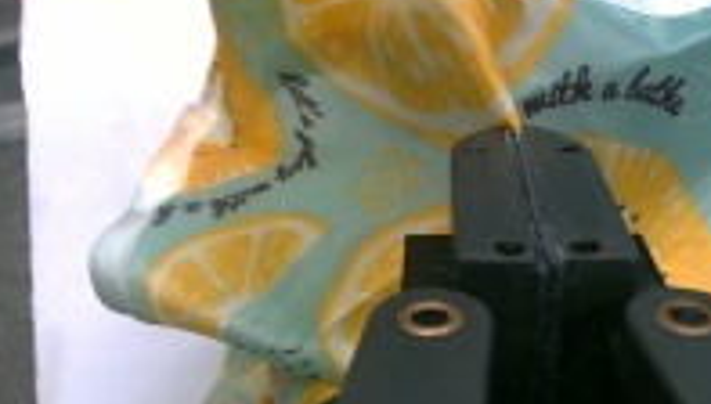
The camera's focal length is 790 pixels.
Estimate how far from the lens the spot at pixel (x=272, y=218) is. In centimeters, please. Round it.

Estimated at 13 centimeters.

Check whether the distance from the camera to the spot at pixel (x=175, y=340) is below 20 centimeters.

nope

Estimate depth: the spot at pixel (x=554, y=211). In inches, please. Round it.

Around 3 inches.

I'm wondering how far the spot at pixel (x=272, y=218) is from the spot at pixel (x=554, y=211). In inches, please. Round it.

They're about 2 inches apart.

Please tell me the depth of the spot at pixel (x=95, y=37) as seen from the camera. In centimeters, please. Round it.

It's 43 centimeters away.

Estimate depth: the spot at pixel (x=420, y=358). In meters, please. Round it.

Somewhere near 0.07 meters.

